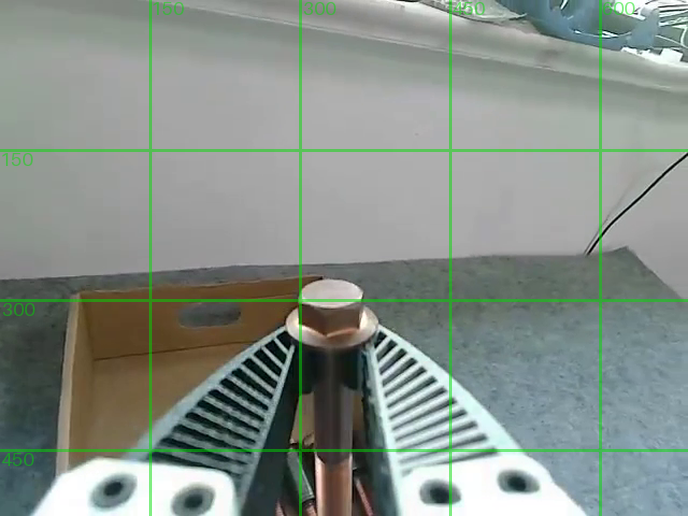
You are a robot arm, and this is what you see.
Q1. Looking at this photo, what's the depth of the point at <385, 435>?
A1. 8.6 centimetres

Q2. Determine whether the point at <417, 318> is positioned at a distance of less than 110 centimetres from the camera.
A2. Yes

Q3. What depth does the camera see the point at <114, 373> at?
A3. 36.2 centimetres

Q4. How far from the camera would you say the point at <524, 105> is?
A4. 50.0 centimetres

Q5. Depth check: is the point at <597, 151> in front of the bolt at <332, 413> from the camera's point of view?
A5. No

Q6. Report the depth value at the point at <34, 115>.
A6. 34.6 centimetres

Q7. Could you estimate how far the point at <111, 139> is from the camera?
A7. 37.4 centimetres

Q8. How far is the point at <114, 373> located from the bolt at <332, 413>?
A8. 30.6 centimetres

